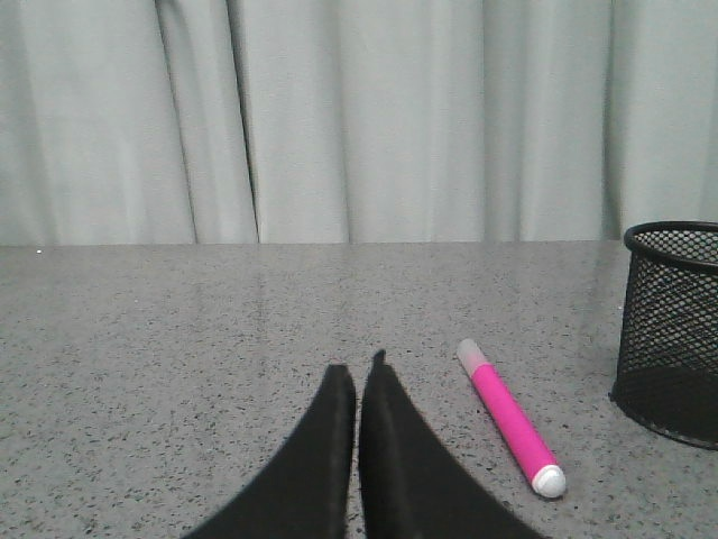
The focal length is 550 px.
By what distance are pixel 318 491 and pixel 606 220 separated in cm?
65.7

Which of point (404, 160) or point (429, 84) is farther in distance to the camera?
point (404, 160)

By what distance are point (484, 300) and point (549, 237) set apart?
0.210m

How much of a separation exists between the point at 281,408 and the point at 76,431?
11.0cm

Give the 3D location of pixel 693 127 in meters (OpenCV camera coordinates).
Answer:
(0.355, -0.127, 0.593)

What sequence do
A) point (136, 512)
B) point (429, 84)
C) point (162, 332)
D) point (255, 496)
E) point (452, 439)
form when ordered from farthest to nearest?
point (429, 84), point (162, 332), point (452, 439), point (136, 512), point (255, 496)

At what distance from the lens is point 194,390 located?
0.340 metres

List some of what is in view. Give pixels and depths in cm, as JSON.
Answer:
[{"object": "bin", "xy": [673, 328], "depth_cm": 28.0}, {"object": "pen", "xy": [511, 419], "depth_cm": 28.4}]

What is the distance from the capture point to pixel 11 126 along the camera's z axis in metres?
0.607

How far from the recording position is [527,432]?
27.1 centimetres

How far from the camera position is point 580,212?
634 mm

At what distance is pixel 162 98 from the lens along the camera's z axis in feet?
1.965

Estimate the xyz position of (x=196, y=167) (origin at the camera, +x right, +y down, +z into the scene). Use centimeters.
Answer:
(-18.4, -9.0, 62.8)

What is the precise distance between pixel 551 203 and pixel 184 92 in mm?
426

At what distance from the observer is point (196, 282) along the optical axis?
0.524 metres

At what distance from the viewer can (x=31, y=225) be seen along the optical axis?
64.8 centimetres

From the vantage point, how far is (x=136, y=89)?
0.591 m
